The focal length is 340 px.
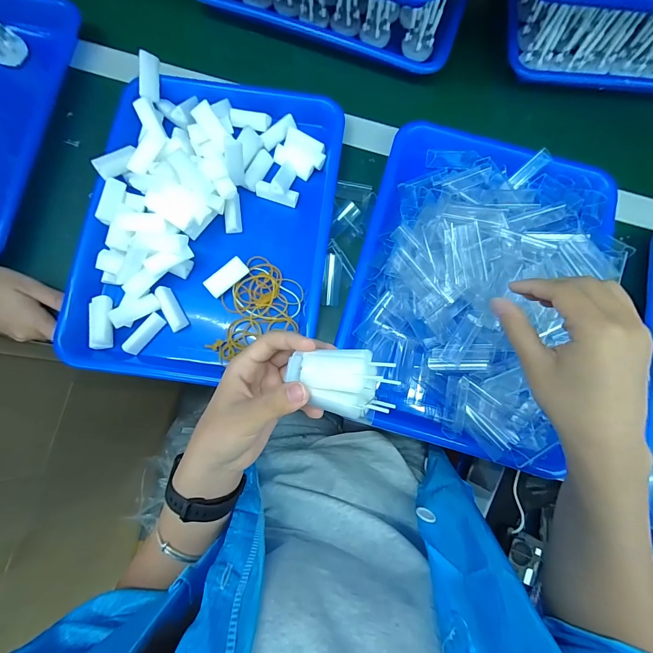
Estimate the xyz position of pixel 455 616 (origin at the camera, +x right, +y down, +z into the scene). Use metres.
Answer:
(0.083, 0.186, 0.217)

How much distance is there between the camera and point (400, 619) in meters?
0.229

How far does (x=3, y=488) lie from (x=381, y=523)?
519 mm

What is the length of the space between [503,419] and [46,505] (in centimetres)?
67.4

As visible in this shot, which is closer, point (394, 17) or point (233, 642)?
point (233, 642)

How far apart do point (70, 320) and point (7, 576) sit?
0.464 m

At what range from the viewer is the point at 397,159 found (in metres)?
0.370

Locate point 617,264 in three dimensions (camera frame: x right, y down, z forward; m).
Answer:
(0.265, -0.057, 0.308)

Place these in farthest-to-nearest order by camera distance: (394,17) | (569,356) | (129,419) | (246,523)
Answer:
(129,419), (394,17), (246,523), (569,356)

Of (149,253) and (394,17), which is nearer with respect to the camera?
(149,253)

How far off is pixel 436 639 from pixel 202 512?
18.5 centimetres

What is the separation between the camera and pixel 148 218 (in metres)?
0.333

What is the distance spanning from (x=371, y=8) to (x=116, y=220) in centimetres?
37.7

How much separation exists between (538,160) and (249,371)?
0.371 meters

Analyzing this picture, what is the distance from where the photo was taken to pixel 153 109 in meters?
0.377

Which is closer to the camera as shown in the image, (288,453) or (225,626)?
(225,626)

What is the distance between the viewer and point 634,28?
38.8 cm

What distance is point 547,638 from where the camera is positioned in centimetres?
22.6

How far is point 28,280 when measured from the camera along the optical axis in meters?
0.340

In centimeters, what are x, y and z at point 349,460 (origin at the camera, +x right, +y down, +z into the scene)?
(3.0, 17.3, 43.9)

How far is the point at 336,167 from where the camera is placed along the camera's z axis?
1.204 ft

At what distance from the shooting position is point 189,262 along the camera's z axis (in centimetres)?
35.7

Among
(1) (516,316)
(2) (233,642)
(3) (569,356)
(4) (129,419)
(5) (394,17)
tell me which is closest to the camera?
(2) (233,642)
